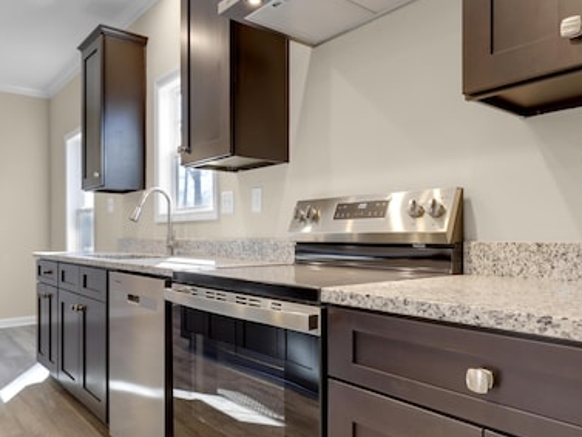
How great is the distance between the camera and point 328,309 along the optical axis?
3.48 ft

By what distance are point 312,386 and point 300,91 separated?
141 centimetres

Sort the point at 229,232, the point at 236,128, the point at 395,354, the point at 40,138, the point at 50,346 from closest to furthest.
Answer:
the point at 395,354 < the point at 236,128 < the point at 229,232 < the point at 50,346 < the point at 40,138

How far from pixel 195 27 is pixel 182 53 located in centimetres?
15

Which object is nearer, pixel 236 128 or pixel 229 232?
pixel 236 128

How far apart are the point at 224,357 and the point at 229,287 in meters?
0.23

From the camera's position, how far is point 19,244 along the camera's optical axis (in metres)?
5.37

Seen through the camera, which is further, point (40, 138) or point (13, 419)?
point (40, 138)

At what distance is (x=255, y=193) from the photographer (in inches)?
93.9

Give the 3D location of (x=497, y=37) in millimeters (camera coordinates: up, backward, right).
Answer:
(398, -1077, 458)

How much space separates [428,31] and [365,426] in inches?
49.6

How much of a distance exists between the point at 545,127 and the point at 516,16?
15.1 inches

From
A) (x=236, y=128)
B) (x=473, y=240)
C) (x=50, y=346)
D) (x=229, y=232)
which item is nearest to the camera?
(x=473, y=240)

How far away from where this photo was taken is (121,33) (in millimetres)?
3360

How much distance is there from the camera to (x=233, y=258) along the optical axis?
95.3 inches

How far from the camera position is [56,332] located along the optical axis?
2.98 m

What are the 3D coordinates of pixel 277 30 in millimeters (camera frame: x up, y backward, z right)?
(731, -1883, -56)

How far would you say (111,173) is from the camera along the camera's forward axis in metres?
3.33

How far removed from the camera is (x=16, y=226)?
5.36 meters

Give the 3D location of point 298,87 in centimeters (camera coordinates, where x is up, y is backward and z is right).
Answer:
(58, -215, 3)

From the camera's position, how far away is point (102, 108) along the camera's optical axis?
3296mm

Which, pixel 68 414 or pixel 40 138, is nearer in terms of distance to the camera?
pixel 68 414

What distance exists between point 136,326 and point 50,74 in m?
4.16
